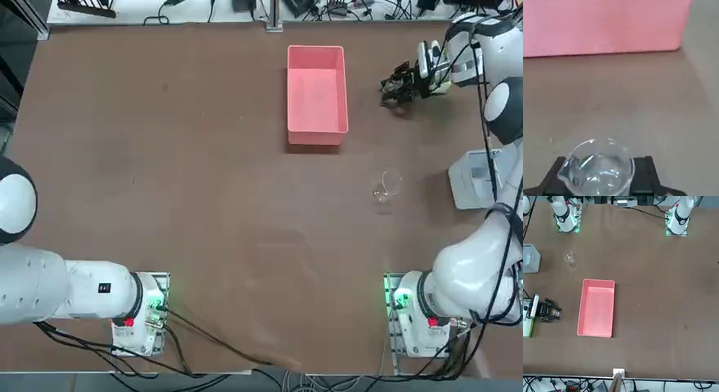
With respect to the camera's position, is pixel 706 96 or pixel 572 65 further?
pixel 572 65

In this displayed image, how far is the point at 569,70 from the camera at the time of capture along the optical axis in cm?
30.4

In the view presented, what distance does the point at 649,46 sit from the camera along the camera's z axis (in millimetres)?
323

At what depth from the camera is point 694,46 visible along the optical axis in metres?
0.342

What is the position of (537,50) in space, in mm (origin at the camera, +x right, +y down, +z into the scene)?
(-114, -65, 316)

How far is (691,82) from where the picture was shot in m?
0.282

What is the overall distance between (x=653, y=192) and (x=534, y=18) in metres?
0.253

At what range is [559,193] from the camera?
0.358 ft

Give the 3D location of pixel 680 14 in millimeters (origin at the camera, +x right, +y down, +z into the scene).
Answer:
(74, -104, 289)

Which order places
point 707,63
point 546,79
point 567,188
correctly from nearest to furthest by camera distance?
point 567,188
point 546,79
point 707,63

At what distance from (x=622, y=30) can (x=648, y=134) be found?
14.5cm

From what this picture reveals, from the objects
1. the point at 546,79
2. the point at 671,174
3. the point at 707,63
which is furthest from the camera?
the point at 707,63

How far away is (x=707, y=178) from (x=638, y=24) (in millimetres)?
197

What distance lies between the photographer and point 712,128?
23.0 cm

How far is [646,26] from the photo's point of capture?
0.982ft

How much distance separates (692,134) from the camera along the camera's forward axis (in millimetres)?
226

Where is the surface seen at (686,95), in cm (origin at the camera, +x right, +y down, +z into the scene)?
(7.4, -0.3, 26.5)

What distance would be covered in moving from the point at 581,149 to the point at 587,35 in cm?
19.6

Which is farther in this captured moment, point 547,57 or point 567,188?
point 547,57

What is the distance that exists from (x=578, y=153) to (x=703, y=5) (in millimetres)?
420

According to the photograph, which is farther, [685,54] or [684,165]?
[685,54]

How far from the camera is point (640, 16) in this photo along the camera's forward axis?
28.7cm
